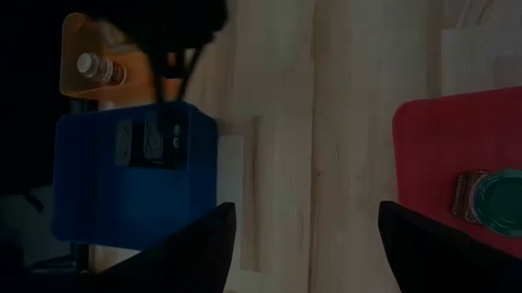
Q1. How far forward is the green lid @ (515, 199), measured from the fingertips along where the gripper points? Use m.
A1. 0.079

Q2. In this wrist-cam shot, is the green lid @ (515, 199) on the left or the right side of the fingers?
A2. right

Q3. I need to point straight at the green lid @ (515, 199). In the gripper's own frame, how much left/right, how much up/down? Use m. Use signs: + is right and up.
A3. [0.145, -0.032]

